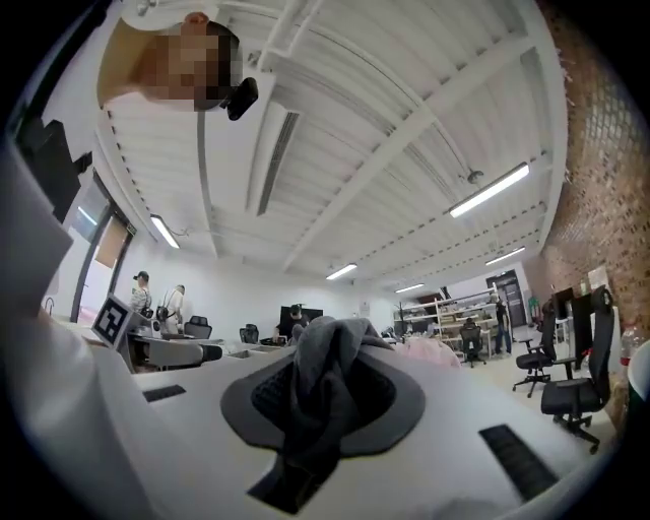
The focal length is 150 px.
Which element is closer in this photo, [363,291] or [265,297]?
[265,297]

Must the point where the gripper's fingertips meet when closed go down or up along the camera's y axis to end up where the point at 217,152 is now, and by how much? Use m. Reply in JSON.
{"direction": "up", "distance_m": 1.089}

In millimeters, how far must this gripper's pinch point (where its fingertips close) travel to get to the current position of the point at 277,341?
2900

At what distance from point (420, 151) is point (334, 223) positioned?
1696 millimetres

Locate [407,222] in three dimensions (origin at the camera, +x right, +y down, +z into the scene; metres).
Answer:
(1.444, -0.728, 2.531)

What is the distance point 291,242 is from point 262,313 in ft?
6.885

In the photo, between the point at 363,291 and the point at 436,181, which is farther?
the point at 363,291

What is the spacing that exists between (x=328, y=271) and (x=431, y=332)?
3840 mm

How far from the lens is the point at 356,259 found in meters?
4.021

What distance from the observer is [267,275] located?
4180 millimetres

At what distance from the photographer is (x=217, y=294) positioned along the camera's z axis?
10.825 feet

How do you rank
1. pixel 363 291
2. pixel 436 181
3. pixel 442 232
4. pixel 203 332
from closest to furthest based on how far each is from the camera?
1. pixel 436 181
2. pixel 203 332
3. pixel 442 232
4. pixel 363 291

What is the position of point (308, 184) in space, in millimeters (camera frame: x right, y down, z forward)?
(-254, -1030, 1856)

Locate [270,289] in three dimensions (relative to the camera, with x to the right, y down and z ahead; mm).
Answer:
(-1598, 750, 4107)

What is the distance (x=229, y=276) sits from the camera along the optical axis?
3579mm

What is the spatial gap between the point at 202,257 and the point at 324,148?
387.6 cm

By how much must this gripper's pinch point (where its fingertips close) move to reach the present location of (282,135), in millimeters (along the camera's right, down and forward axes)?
(-361, -1102, 909)

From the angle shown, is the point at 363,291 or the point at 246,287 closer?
the point at 246,287

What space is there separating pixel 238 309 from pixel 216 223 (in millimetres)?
2145

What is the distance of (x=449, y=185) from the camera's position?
1.670 metres

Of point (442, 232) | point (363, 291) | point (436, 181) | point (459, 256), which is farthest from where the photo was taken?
point (363, 291)

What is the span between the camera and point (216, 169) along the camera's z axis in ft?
4.001

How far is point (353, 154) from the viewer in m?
1.464

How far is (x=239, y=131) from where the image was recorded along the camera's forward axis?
3.041ft

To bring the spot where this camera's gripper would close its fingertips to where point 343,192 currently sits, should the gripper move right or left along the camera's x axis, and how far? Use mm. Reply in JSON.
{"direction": "right", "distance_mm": 217}

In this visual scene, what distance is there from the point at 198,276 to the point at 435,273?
7266 millimetres

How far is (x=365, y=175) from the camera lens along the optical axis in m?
1.563
